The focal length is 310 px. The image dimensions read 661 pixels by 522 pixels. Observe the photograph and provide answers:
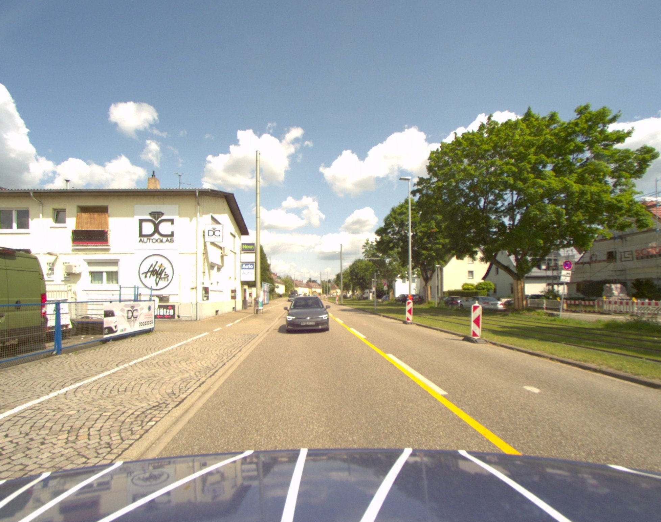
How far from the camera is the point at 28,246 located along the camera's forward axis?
1605cm

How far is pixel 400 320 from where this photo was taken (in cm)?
1843

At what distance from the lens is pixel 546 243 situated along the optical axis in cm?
2334

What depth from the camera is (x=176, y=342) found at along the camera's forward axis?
388 inches

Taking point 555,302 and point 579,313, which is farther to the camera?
point 555,302

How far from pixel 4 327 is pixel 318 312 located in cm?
937

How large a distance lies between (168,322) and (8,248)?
9865mm

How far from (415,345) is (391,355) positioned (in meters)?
2.15

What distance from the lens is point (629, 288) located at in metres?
30.1

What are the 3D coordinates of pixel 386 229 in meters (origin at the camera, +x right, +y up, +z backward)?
(6.96, 3.80, -41.03)

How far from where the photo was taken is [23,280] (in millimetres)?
6841

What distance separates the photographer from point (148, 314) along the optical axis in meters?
10.8

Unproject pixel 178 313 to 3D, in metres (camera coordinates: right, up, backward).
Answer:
(-8.53, -2.96, -16.32)

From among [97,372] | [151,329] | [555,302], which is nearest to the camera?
[97,372]

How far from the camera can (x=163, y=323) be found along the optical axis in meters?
15.8

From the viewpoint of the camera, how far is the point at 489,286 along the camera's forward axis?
4511cm

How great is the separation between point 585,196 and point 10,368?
80.8ft

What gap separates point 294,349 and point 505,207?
2564 centimetres

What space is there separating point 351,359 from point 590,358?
6220mm

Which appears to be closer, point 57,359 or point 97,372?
point 97,372

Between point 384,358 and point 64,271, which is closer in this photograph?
point 384,358

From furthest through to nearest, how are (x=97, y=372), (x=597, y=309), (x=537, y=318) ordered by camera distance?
(x=597, y=309) → (x=537, y=318) → (x=97, y=372)

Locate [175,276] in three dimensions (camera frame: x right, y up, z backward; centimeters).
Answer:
(-874, -85, -1656)
